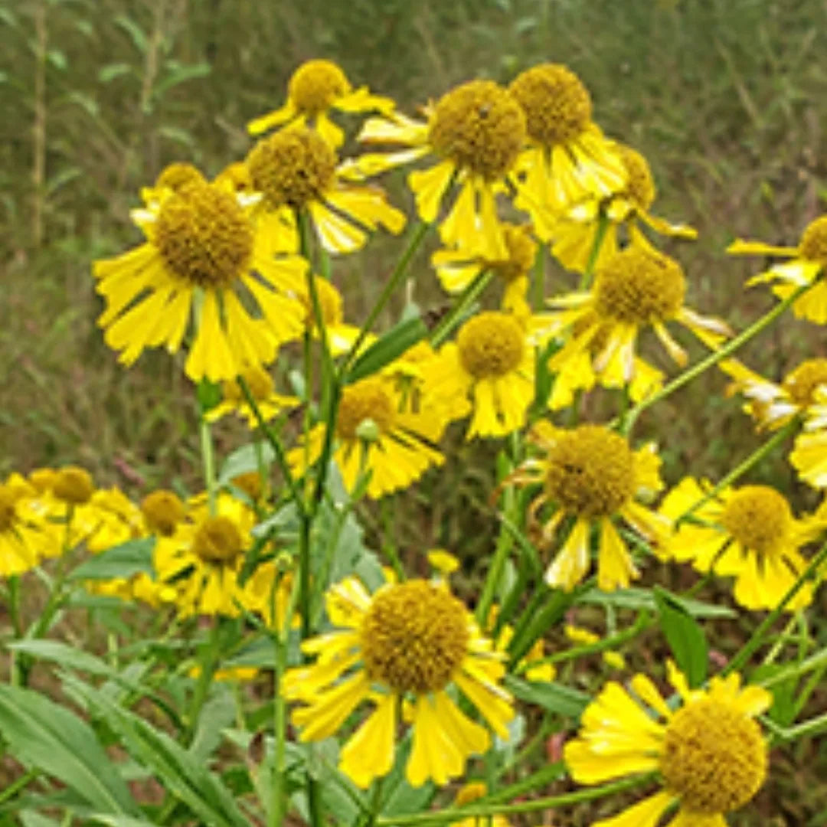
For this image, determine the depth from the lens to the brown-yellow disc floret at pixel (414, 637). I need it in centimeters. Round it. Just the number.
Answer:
26
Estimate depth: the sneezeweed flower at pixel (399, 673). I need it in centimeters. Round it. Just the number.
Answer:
26
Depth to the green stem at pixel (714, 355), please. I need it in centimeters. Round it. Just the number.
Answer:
29
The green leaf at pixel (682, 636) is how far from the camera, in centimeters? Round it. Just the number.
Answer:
27
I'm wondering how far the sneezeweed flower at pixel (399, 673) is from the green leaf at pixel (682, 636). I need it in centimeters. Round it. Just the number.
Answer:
4
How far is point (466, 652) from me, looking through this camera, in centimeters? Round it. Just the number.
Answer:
26
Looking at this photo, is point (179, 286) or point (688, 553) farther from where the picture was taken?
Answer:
point (688, 553)
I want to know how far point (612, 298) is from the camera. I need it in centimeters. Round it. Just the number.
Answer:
31
